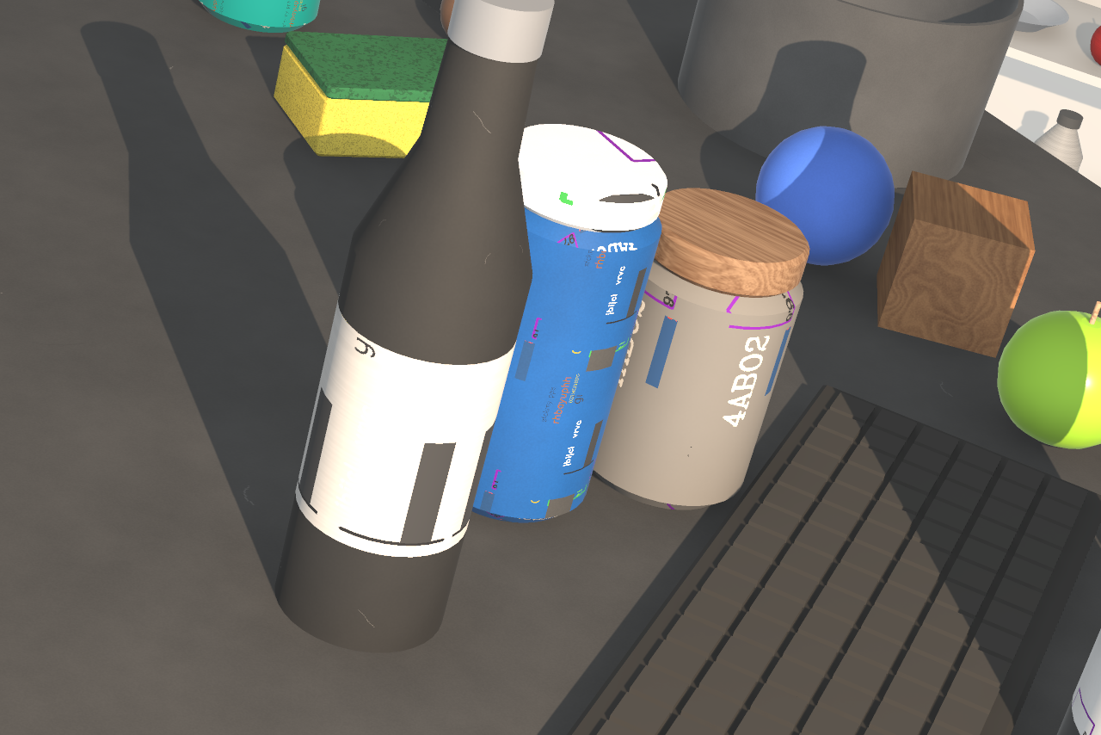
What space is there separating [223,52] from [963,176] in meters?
0.406

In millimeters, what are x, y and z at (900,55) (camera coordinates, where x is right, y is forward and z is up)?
(179, 1272, 160)

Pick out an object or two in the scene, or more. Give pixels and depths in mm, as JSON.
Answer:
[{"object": "jar", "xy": [570, 315], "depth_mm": 890}, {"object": "ball", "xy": [829, 191], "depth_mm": 1164}]

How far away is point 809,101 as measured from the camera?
1.288 metres

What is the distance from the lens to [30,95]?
3.816ft

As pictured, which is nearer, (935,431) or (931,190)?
(935,431)

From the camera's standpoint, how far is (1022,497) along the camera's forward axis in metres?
1.016

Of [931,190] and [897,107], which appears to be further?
[897,107]

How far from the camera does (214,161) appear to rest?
1.149 meters

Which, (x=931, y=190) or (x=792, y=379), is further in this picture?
(x=931, y=190)

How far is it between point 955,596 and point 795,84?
1.387 ft

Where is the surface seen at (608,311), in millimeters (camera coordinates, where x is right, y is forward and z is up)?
(21, 895, 20)

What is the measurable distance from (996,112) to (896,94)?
2.057m

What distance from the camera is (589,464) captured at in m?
0.939

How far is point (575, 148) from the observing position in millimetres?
901

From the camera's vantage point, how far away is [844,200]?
1.165m

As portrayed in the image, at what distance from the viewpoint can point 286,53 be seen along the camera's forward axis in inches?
47.58

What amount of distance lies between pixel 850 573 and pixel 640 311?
12.6 centimetres
